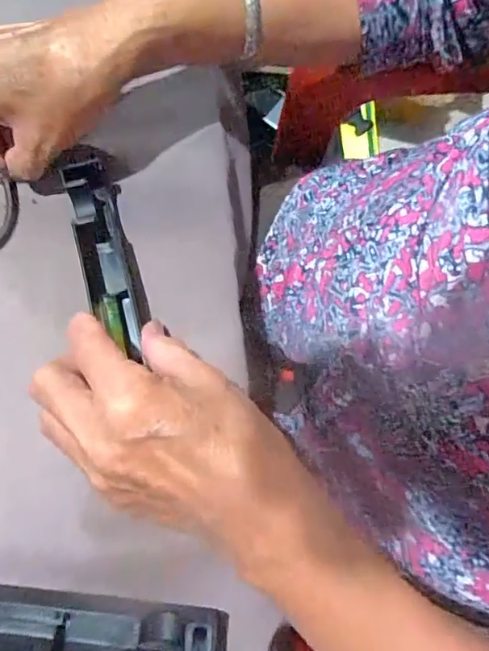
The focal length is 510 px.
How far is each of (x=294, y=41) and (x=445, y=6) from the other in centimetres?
9.2

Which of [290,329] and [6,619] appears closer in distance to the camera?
[6,619]

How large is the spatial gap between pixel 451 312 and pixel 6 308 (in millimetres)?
252

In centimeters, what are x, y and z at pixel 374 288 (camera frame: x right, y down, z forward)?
(7.5, -2.3, 30.6)

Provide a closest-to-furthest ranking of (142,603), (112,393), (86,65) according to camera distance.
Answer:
1. (112,393)
2. (86,65)
3. (142,603)

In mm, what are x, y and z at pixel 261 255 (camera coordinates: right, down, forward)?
(13, -59, 422)

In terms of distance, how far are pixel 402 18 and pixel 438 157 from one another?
0.085 meters

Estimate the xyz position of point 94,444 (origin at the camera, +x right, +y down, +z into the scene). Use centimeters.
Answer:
(-6.1, 4.8, 20.2)

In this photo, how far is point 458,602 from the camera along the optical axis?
32.5 cm

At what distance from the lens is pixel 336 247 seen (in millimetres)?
354

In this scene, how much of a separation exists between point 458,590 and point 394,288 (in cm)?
18.5

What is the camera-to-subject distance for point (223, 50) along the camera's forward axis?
0.909 feet

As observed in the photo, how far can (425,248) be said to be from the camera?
0.288 m

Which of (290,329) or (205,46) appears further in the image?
(290,329)

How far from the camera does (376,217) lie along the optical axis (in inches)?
13.05

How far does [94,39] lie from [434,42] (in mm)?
210

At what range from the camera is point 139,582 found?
0.265 meters

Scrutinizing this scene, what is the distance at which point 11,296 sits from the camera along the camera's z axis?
307 millimetres

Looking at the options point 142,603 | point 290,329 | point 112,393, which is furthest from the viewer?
point 290,329

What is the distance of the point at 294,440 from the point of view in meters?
0.364

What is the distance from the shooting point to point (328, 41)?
0.973ft

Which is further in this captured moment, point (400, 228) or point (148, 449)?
point (400, 228)

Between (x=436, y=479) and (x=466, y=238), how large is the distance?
132mm
